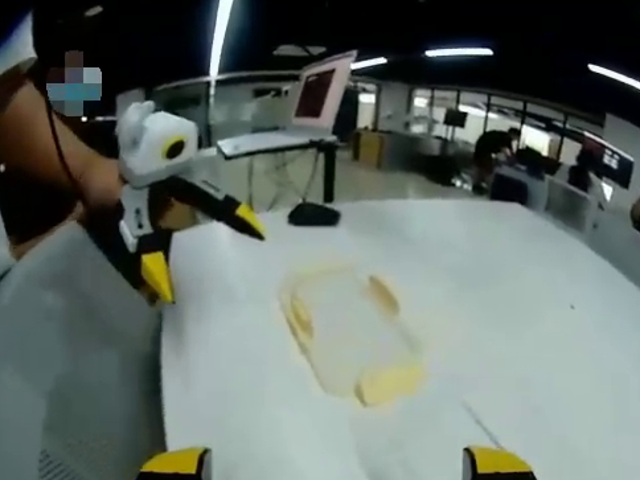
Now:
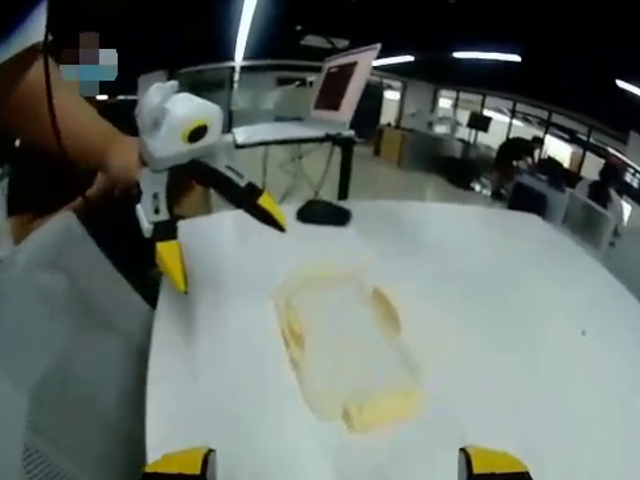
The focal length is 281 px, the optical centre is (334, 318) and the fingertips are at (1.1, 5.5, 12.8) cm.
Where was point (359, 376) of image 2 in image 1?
[365, 355]
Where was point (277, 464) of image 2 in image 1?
[296, 442]
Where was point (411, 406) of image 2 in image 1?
[416, 380]
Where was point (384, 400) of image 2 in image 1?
[391, 376]
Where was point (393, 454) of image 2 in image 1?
[404, 424]
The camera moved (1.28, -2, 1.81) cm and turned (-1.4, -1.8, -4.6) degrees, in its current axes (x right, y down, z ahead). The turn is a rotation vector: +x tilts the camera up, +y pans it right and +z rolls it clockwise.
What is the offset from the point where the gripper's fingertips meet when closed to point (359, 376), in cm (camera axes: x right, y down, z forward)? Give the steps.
Same point in image 1: (365, 355)
Lens distortion: small
With the camera's turn undone = (365, 355) rotated by (1.4, 1.8, 4.6) degrees = (371, 351)
Shift in y = 351 - 376 = -25 px
Pixels from centre = 351 - 318 = 33 px
Depth = (focal length * move down - pixels from centre * move ahead) / shift = (281 * (-2) - 33 * 1.81) / (-25) = (-562 - 59.73) / (-25) = -621.73 / (-25) = 24.9 cm
Right of the camera = (x - centre x) * depth / focal length = (359 - 334) * 24.9 / 281 = 2.2 cm
Down from the camera = (y - centre y) * depth / focal length = (376 - 318) * 24.9 / 281 = 5.1 cm
Offset = (right, down, depth) - fingertips = (2.2, 5.1, 24.9) - (1.1, 5.5, 12.8) = (1.1, -0.4, 12.1) cm
Would the fingertips close on that exact spot? no
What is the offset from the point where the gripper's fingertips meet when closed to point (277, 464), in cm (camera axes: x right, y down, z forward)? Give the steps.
Same point in image 1: (296, 442)
Lens distortion: too large to triangulate
Depth: about 18.3 cm
Right of the camera: about -4.2 cm
Down from the camera: about 10.8 cm
Offset = (right, down, depth) - fingertips = (-4.2, 10.8, 18.3) - (1.1, 5.5, 12.8) = (-5.3, 5.3, 5.5) cm
Would the fingertips close on that exact spot? no
